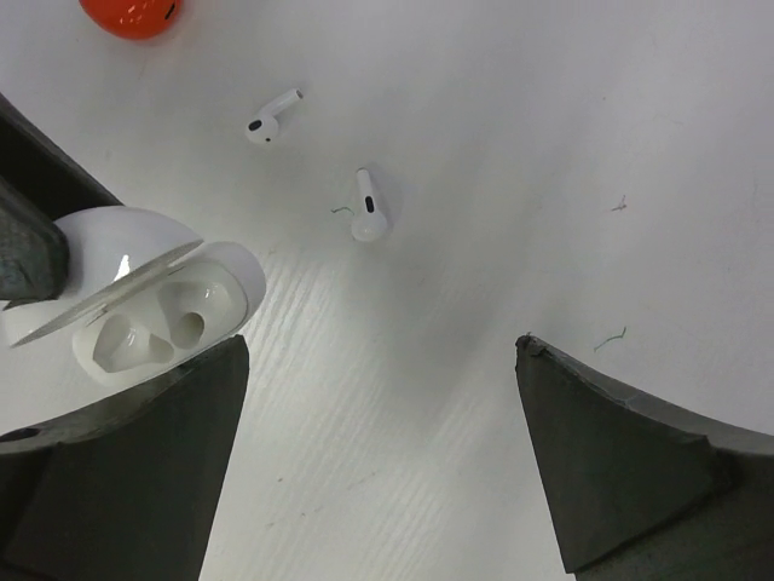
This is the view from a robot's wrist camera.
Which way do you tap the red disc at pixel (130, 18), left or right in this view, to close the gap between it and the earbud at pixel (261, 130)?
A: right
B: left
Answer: A
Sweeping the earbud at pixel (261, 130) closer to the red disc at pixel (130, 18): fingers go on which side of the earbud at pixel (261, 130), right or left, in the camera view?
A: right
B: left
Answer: A
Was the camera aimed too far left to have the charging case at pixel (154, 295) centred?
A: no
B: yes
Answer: A
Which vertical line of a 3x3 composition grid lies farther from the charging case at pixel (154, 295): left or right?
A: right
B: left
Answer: A
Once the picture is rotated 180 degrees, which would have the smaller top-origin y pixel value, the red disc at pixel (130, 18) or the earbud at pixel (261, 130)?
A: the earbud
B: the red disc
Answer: A
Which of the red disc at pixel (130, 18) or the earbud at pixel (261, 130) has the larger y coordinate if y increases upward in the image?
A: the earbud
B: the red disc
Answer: B
